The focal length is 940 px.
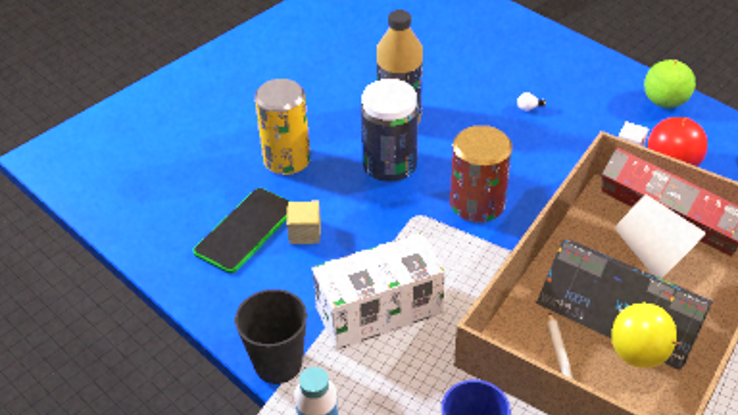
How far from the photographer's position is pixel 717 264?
116.2 centimetres

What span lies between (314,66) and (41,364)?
1.057 metres

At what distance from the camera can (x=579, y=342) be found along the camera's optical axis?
108.3 centimetres

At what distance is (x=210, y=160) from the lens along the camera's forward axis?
4.343 feet

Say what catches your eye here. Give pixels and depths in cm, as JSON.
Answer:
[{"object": "bottle", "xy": [316, 406], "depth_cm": 95.8}]

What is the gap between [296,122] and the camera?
1236 millimetres

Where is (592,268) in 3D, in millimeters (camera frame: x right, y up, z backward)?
(256, -69, -1065)

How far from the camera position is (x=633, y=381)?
3.426 feet

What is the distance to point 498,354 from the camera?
1.003 m

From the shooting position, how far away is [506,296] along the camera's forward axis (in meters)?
1.128

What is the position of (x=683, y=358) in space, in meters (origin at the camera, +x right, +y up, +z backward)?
(0.345, -0.165, -1.023)

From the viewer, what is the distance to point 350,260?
1078 mm
